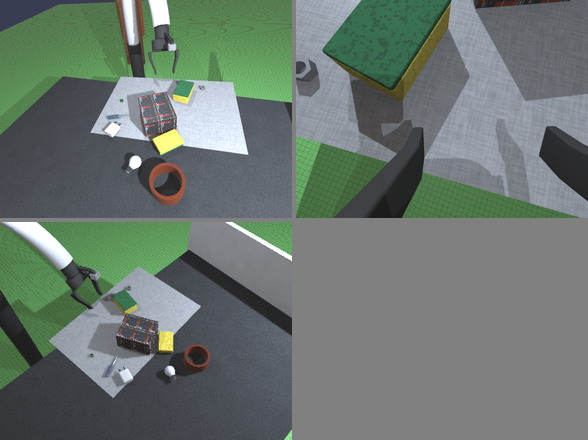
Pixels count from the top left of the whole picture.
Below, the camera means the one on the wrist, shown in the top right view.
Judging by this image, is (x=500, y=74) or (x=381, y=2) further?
(x=500, y=74)

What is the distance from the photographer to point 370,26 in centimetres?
13.1

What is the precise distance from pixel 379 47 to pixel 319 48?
0.09 m

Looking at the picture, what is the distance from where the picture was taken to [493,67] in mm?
172

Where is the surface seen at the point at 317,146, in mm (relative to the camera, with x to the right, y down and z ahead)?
(-579, 177, 790)

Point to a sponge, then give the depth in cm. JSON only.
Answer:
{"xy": [389, 41], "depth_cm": 13.0}

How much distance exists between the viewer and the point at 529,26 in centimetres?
18.4

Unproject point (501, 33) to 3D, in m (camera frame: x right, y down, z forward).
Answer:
(0.063, -0.080, 0.181)

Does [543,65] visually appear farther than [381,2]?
Yes

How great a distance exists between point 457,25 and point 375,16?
0.09 metres

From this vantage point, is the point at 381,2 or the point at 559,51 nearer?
the point at 381,2

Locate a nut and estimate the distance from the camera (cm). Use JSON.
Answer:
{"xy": [309, 71], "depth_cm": 15.3}

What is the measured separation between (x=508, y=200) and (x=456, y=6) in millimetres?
849

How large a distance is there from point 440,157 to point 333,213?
857mm

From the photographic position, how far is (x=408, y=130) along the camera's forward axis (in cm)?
15.6

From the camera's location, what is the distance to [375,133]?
0.507ft

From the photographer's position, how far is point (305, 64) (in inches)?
6.32

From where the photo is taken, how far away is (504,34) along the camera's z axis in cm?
18.1

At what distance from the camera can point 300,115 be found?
0.509 feet
